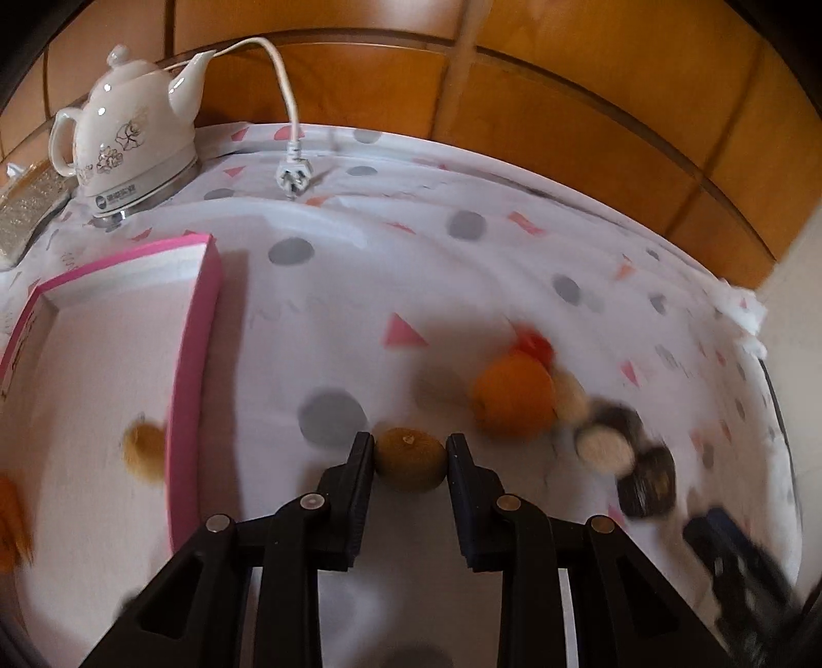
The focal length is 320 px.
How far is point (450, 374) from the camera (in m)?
0.17
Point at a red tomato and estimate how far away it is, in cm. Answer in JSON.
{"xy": [535, 346], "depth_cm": 16.5}
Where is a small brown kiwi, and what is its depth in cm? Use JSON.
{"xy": [410, 459], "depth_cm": 10.6}
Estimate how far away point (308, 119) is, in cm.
29.1
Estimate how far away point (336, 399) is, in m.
0.14
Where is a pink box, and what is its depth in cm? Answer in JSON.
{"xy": [191, 381], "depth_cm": 11.7}
